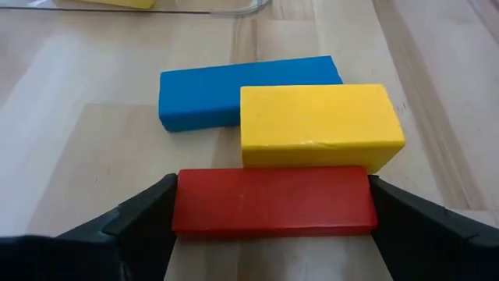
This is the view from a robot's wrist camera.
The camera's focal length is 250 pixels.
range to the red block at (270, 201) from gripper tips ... 20 millimeters
